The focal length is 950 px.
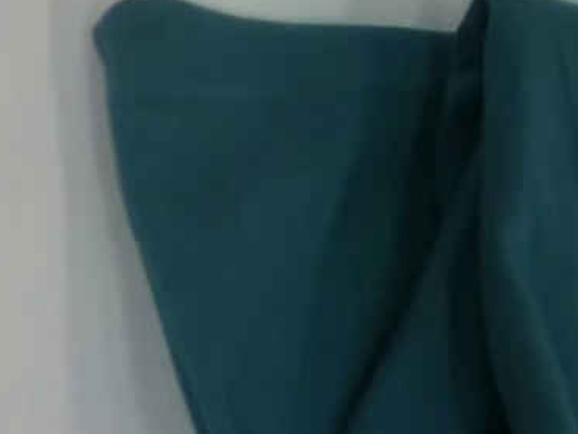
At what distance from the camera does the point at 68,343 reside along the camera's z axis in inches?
7.52

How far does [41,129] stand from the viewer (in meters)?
0.204

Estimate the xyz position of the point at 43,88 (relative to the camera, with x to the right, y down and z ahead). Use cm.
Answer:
(-5.2, -2.7, 20.7)

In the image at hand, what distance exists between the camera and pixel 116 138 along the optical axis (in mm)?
210

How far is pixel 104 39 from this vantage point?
0.216 meters

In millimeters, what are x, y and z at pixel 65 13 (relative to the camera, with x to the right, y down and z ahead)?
(-49, -44, 215)

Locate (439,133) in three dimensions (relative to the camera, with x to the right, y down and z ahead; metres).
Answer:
(0.039, -0.022, 0.249)

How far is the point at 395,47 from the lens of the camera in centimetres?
25.4

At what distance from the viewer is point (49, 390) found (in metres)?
0.186

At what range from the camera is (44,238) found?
196mm

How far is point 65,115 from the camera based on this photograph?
0.680ft

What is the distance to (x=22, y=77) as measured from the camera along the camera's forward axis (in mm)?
206
